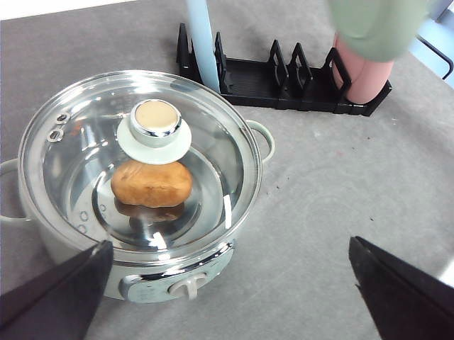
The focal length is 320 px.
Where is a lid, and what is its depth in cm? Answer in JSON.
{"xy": [74, 145], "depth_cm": 36.9}
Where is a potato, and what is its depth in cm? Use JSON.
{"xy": [150, 185], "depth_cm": 36.9}
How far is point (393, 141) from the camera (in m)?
0.666
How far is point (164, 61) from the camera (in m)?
0.639
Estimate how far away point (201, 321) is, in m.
0.392
